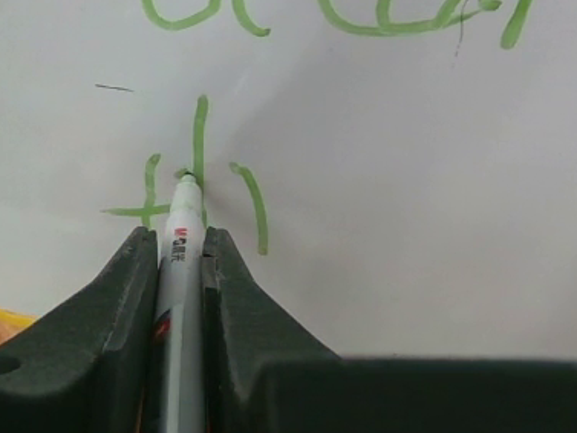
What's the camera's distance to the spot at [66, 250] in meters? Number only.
0.215

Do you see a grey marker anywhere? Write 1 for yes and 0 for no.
1

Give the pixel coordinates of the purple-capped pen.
purple-capped pen not found

